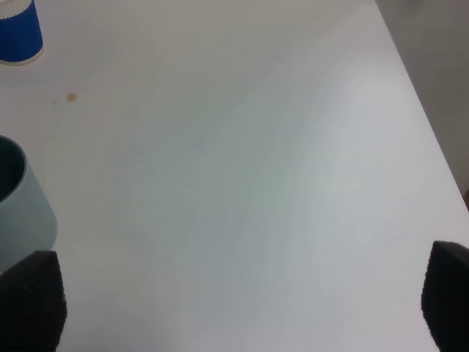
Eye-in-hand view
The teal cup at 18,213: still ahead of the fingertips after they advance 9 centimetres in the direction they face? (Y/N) Y
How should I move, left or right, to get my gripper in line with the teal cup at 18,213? Left for the teal cup at 18,213.
